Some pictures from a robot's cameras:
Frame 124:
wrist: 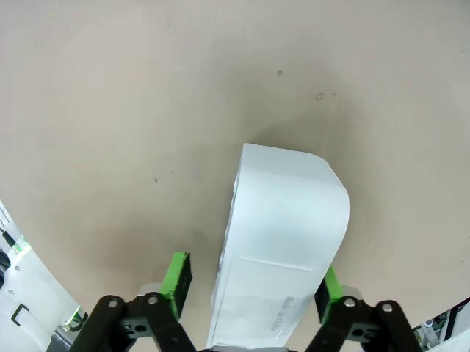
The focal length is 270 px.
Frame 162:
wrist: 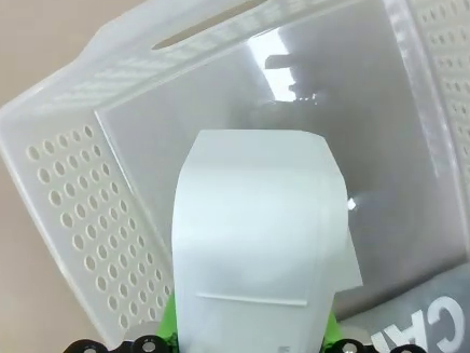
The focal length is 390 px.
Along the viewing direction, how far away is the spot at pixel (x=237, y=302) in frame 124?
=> 11.2 cm
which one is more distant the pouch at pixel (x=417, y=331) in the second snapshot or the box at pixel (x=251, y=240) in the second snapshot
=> The pouch
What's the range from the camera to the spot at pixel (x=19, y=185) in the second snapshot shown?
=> 16.2 cm
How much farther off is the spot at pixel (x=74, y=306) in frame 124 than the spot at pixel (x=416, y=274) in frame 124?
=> 15.5 cm
